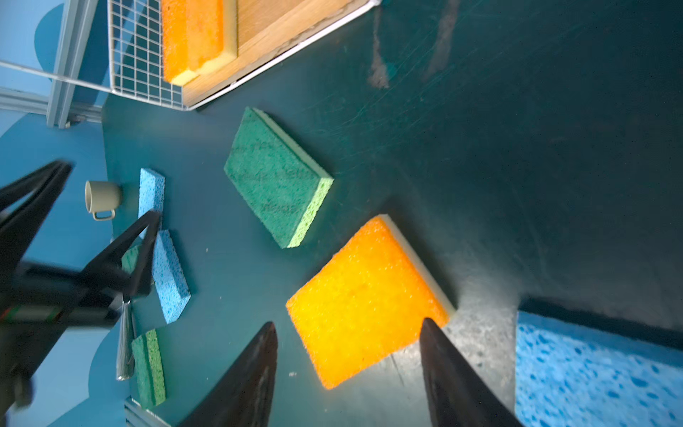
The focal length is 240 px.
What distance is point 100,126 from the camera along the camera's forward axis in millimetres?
676

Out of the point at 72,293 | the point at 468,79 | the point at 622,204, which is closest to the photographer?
the point at 622,204

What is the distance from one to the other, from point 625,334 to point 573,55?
0.393 feet

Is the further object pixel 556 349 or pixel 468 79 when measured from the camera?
pixel 468 79

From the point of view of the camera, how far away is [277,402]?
9.79 inches

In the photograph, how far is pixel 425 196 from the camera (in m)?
0.154

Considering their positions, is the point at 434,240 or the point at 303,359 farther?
the point at 303,359

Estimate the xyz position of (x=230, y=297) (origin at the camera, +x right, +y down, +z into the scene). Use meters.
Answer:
(-0.138, 0.112, 0.296)

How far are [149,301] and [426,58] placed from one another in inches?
24.04

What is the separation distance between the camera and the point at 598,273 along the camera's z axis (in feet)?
0.359

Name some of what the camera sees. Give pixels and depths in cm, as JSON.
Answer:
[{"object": "orange sponge", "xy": [365, 296], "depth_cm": 16.0}]

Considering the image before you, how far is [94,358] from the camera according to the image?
0.594 meters

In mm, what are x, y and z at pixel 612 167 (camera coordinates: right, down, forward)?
(120, -13, 106)

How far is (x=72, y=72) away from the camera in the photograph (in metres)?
0.494

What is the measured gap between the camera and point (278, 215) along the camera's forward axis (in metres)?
0.209

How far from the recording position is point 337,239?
197 mm

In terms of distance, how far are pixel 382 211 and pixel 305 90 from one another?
0.402ft

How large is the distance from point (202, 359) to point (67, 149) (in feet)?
2.211
